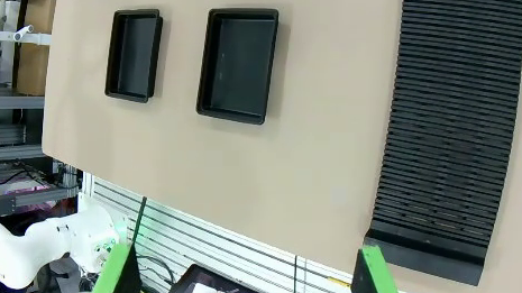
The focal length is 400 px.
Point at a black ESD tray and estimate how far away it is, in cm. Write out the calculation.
Position in the image: (236, 71)
Endpoints: (229, 119), (244, 9)
Span in pixels = sqrt((244 - 229)^2 + (119 - 9)^2) = 111 px
Physical span: about 19.1 cm
Distance = focal length * physical span / span in pixels = 400 * 19.1 / 111 = 68.8 cm
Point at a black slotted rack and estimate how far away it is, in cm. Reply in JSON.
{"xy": [450, 129], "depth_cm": 49.1}
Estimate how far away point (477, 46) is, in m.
0.461
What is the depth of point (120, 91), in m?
0.864
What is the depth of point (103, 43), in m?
0.895
